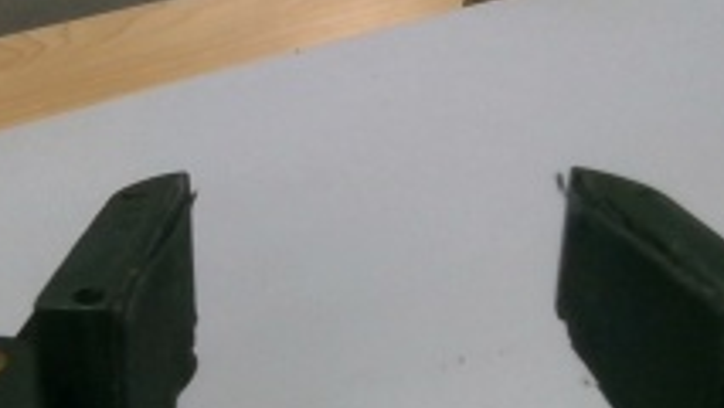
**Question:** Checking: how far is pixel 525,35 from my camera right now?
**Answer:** around 15.2 in

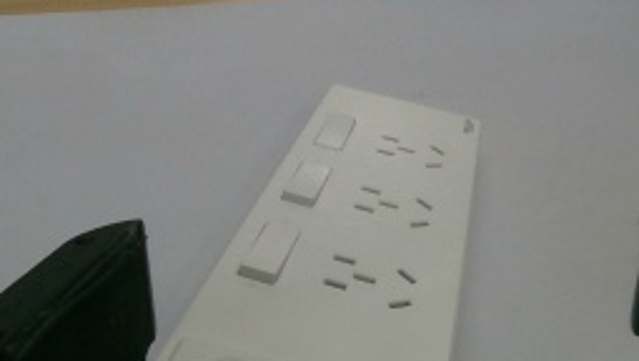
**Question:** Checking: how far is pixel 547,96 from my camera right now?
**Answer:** around 14.9 in

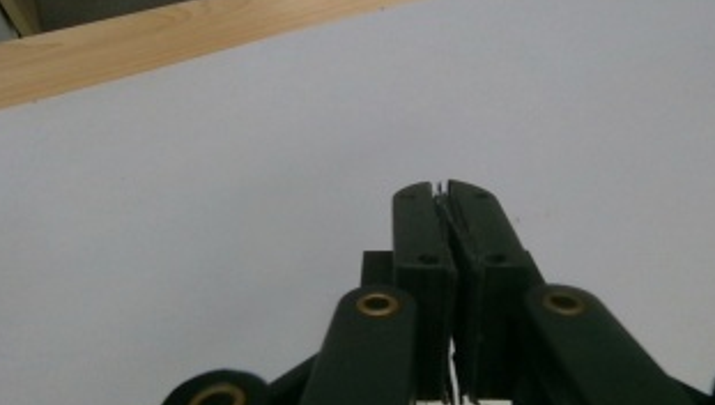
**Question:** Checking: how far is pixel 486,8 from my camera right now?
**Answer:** around 12.7 in

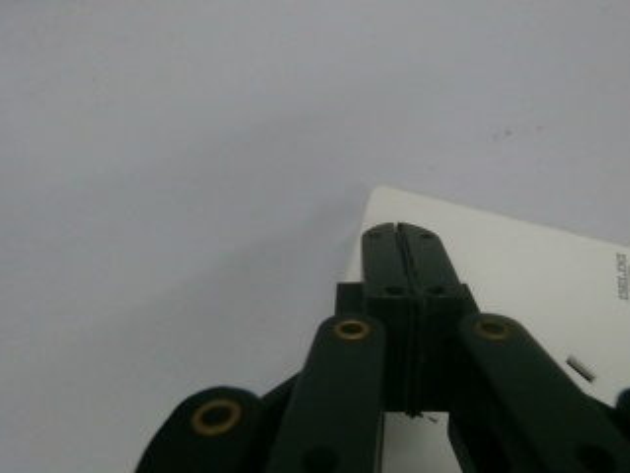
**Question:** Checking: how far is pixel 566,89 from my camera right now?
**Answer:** around 7.4 in

